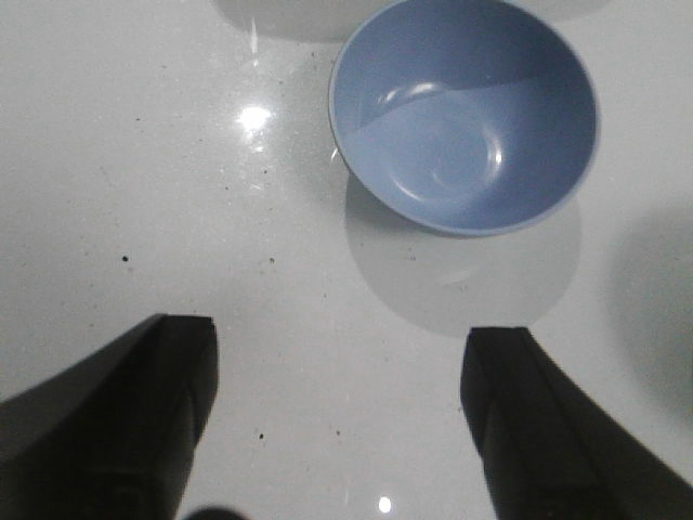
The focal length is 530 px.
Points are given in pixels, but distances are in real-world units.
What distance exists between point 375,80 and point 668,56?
0.199 m

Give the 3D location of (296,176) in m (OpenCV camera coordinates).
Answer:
(-0.030, -0.035, 0.310)

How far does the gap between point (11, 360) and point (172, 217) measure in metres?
0.107

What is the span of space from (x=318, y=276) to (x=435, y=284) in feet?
0.213

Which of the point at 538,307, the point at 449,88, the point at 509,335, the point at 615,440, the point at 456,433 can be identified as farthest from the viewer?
the point at 449,88

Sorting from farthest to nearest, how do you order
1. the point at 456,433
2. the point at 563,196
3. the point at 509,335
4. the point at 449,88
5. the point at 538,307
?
1. the point at 449,88
2. the point at 538,307
3. the point at 456,433
4. the point at 563,196
5. the point at 509,335

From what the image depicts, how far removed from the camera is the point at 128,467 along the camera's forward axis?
7.4 centimetres

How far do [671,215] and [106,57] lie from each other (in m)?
0.351

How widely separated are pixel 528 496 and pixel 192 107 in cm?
29.6

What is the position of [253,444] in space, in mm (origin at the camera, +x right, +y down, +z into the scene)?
(-47, 104, 266)

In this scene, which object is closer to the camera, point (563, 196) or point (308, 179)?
point (563, 196)

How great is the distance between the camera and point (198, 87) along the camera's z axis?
0.325 metres

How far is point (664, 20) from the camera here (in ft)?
1.167

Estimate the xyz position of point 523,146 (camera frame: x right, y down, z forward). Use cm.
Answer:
(10.0, -5.1, 30.4)

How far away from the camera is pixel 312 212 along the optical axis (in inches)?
11.95

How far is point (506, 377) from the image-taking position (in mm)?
92

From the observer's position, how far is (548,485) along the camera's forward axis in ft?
0.233

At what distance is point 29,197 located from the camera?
0.299 m

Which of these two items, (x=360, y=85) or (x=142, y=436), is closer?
(x=142, y=436)

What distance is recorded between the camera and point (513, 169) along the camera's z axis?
304 mm

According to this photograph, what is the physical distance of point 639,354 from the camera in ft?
0.945

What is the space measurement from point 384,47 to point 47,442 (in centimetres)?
26.7

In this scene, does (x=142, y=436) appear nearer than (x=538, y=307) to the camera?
Yes
